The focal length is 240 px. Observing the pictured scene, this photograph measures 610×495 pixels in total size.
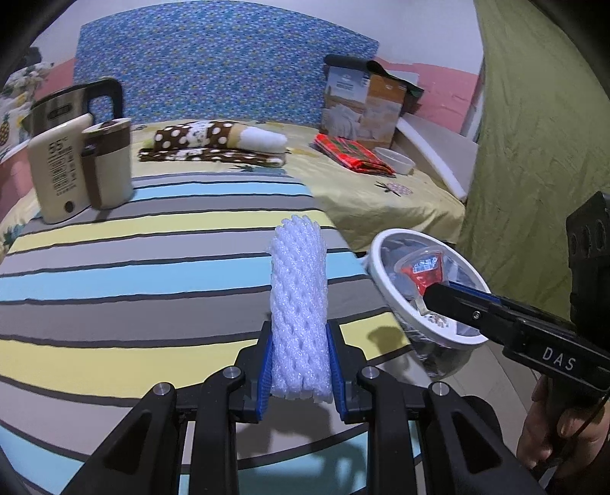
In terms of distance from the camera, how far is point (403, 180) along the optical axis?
96.3 cm

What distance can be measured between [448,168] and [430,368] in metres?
1.120

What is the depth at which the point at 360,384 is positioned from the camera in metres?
0.074

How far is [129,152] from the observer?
25.8 cm

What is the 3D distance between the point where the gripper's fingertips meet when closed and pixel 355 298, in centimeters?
13.4

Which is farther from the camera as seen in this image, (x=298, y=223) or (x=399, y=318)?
(x=399, y=318)

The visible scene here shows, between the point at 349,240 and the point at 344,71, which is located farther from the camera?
the point at 344,71

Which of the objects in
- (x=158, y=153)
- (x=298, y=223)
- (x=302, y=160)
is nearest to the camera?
(x=298, y=223)

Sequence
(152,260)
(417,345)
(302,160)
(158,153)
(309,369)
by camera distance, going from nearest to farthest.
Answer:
1. (309,369)
2. (152,260)
3. (417,345)
4. (158,153)
5. (302,160)

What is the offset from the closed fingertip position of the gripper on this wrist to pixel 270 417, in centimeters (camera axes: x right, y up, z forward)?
(-2.3, -7.4, 1.3)

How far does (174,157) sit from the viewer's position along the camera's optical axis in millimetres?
617

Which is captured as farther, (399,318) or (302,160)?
(302,160)

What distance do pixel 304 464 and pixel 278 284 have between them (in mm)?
128

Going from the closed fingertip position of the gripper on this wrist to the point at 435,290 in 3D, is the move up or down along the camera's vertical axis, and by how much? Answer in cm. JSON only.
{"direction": "up", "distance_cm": 2.0}

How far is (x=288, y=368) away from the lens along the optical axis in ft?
0.291

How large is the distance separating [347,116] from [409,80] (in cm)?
58.1

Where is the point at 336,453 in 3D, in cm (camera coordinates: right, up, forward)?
(2.5, -13.5, 12.9)

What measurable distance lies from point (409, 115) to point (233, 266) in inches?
57.28

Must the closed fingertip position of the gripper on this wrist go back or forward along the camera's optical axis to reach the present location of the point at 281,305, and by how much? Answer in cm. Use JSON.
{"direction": "back", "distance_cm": 2.4}

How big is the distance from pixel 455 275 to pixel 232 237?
1.300ft

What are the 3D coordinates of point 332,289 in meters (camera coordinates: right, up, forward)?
(0.033, -0.024, 0.255)

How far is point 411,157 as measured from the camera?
45.88 inches

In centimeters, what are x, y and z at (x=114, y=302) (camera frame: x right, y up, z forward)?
(-18.2, -3.5, 17.3)

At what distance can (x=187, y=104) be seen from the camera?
3.231ft

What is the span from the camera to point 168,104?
3.051 ft

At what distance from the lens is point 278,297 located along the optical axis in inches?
4.37

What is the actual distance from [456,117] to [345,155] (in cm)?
75.7
